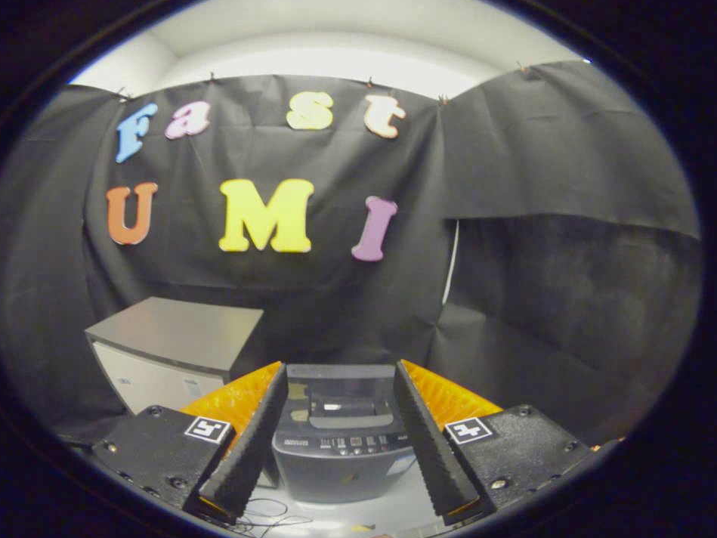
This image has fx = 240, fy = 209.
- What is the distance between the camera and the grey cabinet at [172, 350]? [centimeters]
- About 31.3 cm from the camera.
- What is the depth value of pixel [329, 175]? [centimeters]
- Roughly 83.4 cm from the viewpoint.
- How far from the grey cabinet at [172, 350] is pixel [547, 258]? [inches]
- ~36.1 in
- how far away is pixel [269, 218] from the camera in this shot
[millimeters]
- I'd estimate 838 mm.
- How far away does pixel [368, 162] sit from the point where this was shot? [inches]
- It's about 33.7 in away.
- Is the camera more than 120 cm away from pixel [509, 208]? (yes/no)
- No.
